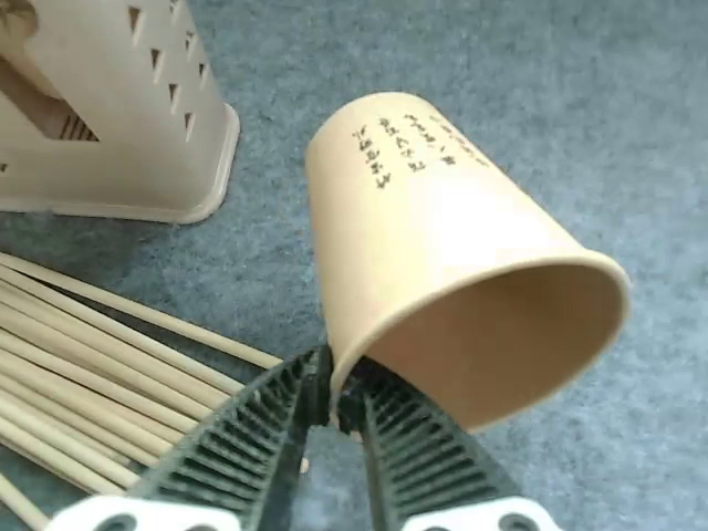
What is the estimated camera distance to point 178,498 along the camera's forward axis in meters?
0.078

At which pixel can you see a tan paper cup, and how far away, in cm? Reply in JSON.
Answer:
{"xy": [444, 266], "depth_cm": 9.9}

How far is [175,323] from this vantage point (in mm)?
212

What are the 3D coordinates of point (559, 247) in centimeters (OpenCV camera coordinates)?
(3.8, -0.4, 10.0)

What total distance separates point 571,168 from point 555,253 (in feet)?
0.547

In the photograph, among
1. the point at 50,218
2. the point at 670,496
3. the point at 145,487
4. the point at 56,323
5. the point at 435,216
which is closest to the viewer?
the point at 145,487

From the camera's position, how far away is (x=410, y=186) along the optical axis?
0.122 m

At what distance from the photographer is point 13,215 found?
24.0 cm

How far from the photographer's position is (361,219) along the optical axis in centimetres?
12.4

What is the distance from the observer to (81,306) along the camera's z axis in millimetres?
217

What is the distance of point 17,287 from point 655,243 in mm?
287

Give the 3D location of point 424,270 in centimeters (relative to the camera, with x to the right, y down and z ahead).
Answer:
(1.2, 0.1, 10.1)

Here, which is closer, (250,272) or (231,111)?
(250,272)

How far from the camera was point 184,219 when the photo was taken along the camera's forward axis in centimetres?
23.4

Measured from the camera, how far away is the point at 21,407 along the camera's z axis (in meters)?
0.194

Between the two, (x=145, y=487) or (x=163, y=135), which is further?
(x=163, y=135)

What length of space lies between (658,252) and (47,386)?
0.264m

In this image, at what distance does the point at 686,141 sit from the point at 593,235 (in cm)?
7.7
